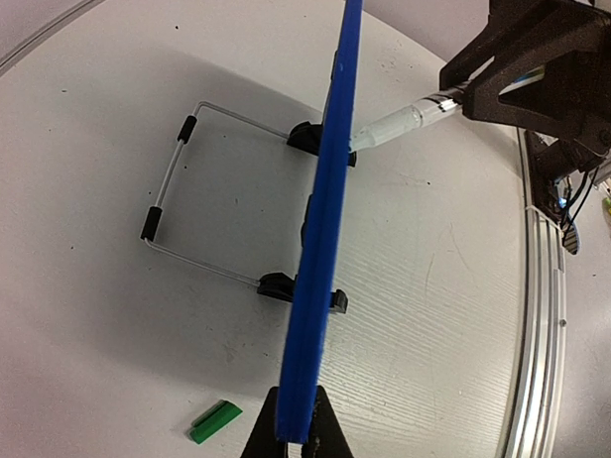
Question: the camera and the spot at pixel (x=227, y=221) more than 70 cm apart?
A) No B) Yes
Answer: A

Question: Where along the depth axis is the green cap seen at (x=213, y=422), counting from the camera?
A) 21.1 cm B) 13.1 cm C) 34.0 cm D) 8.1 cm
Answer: A

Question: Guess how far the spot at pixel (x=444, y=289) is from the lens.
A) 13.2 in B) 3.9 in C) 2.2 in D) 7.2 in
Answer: A

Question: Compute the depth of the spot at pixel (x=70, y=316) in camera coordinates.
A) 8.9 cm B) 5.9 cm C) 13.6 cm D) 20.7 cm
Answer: D

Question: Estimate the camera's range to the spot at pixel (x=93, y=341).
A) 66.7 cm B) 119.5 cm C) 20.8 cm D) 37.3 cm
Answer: C

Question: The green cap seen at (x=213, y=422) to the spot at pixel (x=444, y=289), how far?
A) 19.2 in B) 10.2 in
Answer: B

